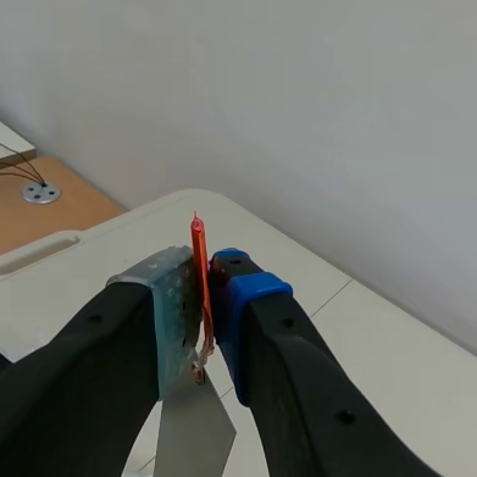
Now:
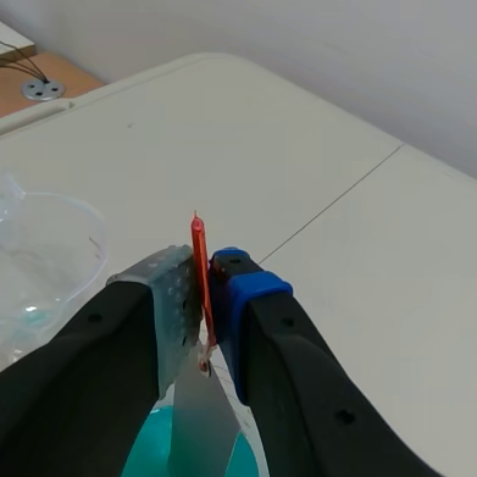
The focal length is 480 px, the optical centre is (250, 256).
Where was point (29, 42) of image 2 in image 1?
[31, 146]
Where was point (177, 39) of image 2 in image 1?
[166, 163]
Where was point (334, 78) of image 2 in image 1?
[298, 213]
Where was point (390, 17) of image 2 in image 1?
[343, 175]
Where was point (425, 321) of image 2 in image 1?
hidden
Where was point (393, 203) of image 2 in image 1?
[341, 334]
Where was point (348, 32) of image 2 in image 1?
[310, 180]
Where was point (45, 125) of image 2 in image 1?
[56, 259]
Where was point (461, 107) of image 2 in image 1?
[400, 249]
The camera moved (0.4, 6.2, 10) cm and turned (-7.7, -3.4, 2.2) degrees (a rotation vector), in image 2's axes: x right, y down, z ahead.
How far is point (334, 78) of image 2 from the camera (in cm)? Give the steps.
Match in image 1: (298, 213)
Lens distortion: small
Without the rotation = (298, 213) rotated by (7.7, 3.4, -2.2) degrees = (325, 144)
Shift in y = 144 − 78 = 66 px
Pixels from centre = 144 − 256 = -112 px
Depth = (focal length × move down − pixels from centre × move ahead) ÷ shift = (480 × 6.2 − (-112) × 10) ÷ 66 = (2976 − (-1120)) ÷ 66 = 4096 ÷ 66 = 62.1 cm
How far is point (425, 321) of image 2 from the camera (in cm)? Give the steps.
Match in image 1: hidden, so can't triangulate
Estimated depth ≈ 36.3 cm
